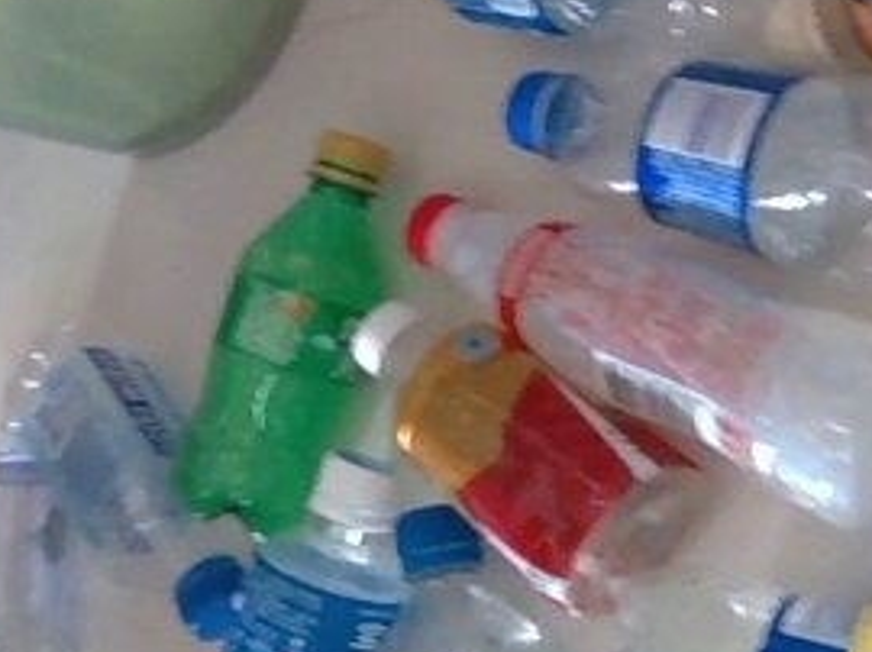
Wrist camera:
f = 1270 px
- the green bottle located at (279, 385) span across: 5 cm
- the green bottle located at (279, 385) z distance from camera: 49 cm
- point-to-point distance the blue label located at (712, 111)–the green bottle located at (279, 385): 20 cm
- the green bottle located at (279, 385) measured length: 16 cm
